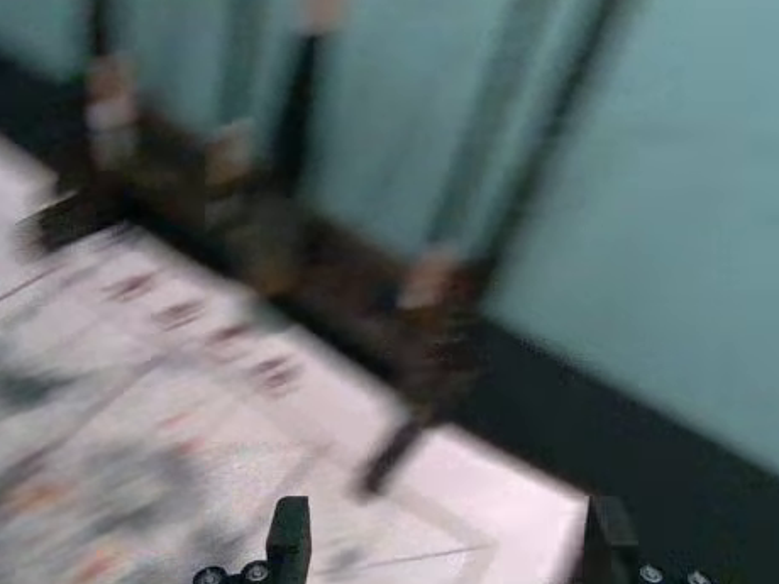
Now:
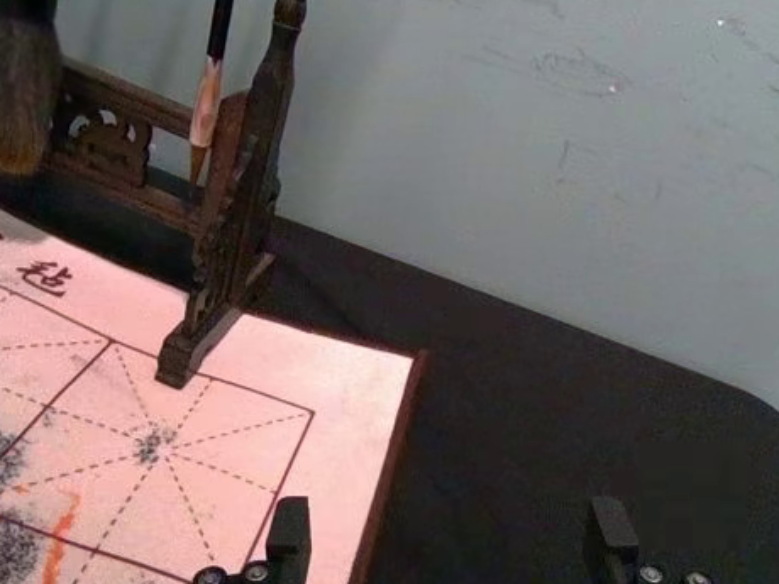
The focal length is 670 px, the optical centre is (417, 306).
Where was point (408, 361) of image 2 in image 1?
[583, 502]
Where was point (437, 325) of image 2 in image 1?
[619, 458]
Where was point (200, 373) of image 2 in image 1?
[394, 493]
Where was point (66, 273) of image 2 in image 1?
[293, 372]
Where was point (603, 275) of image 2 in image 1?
out of view
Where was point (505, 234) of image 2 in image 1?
[706, 372]
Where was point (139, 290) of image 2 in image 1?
[350, 393]
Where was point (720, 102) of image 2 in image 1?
out of view
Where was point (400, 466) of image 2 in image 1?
out of view
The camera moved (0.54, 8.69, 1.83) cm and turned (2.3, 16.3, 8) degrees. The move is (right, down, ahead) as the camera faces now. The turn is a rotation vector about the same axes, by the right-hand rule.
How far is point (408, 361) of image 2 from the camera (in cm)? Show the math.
Same point in image 1: (583, 502)
Lens distortion: small
Corrected for the turn = (583, 502) rotated by (-2.3, -16.3, -8) degrees = (417, 513)
Parallax in y = 513 − 361 = 152 px
Pixels from centre = 513 − 306 = 207 px
Depth = (focal length × move down − pixels from centre × move ahead) ÷ parallax = (670 × 8.69 − 207 × 1.83) ÷ 152 = (5822.3 − 378.81) ÷ 152 = 5443.49 ÷ 152 = 35.8 cm
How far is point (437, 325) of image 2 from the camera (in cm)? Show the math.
Same point in image 1: (619, 458)
Lens distortion: small
Corrected for the turn = (619, 458) rotated by (-2.3, -16.3, -8) degrees = (444, 463)
Parallax in y = 463 − 325 = 138 px
Pixels from centre = 463 − 306 = 157 px
Depth = (focal length × move down − pixels from centre × move ahead) ÷ parallax = (670 × 8.69 − 157 × 1.83) ÷ 138 = (5822.3 − 287.31) ÷ 138 = 5534.99 ÷ 138 = 40.1 cm
